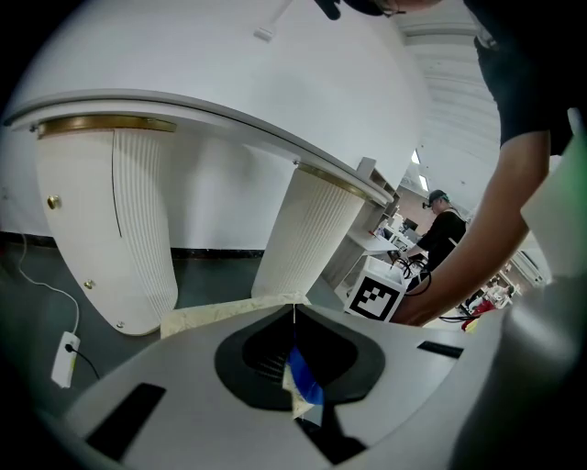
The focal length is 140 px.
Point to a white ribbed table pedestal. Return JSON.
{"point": [312, 229]}
